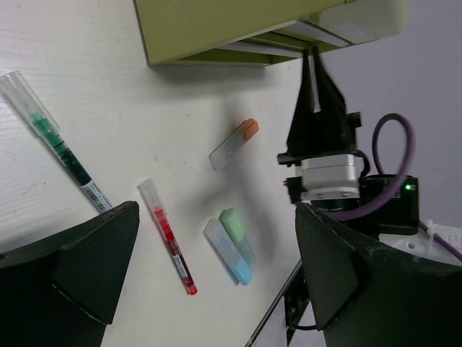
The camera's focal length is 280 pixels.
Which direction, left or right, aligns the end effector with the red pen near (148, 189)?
Left.
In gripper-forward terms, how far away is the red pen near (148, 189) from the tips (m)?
0.073 m.
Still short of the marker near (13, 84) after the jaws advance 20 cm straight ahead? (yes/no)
No.
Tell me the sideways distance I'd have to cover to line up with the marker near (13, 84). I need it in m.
Left by 0.125 m.
